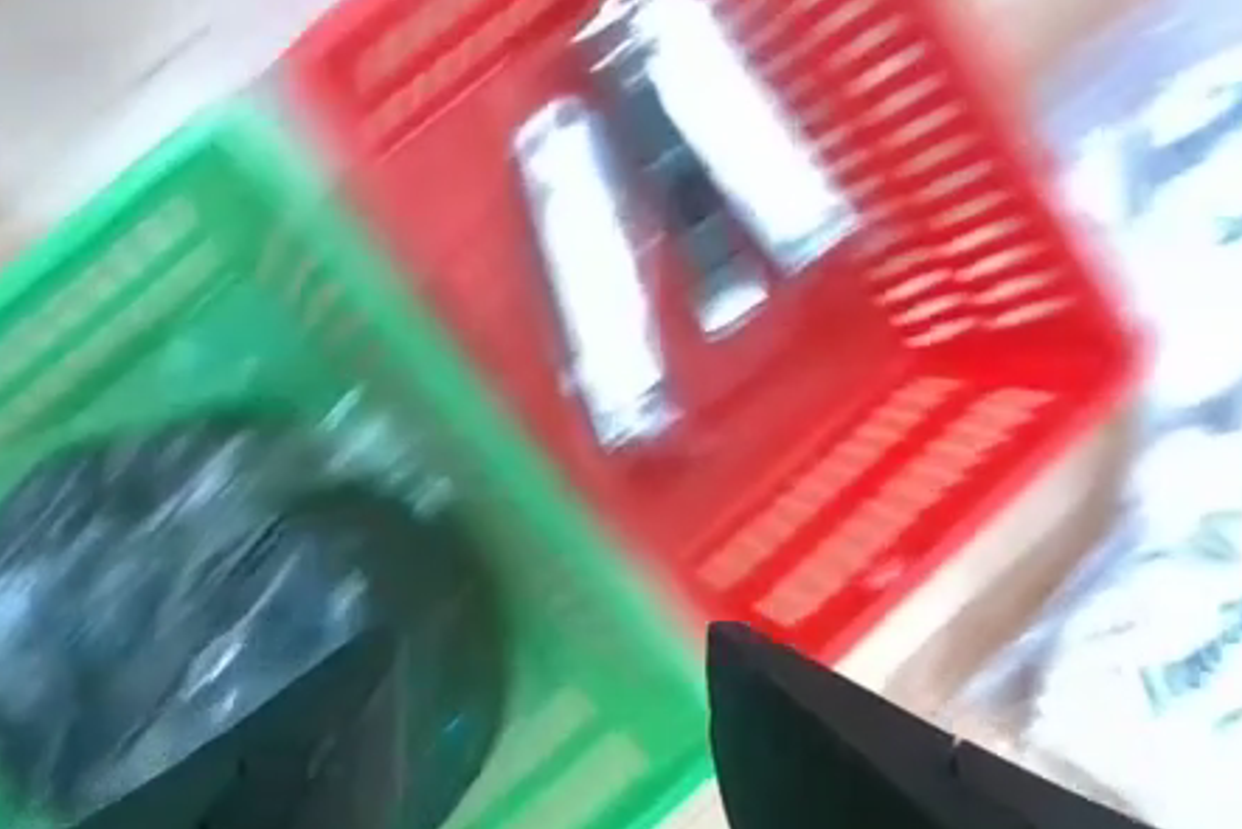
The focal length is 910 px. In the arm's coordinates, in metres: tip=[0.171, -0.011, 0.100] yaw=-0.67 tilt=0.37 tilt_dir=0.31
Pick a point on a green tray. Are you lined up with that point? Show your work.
Green tray: at (209, 259)
Going straight down, the gripper lands at: (463, 588)
Gap right in the image ≈ -0.049 m
Gap up in the image ≈ 0.067 m
Image right, in the arm's axes = (cos(yaw), sin(yaw)) = (cos(-0.67), sin(-0.67)) = (0.784, -0.621)
Image up, in the arm's axes = (-sin(yaw), cos(yaw)) = (0.621, 0.784)
Move = gap right · image right + gap up · image up = -0.049 · (0.784, -0.621) + 0.067 · (0.621, 0.784) = (0.003, 0.083) m
Goal = tip + move = (0.171, -0.011) + (0.003, 0.083) = (0.174, 0.072) m
Distance to move = √(0.003² + 0.083²) = 0.083 m
Lined up (within 0.02 m)? 0.083 ≥ 0.02, so no
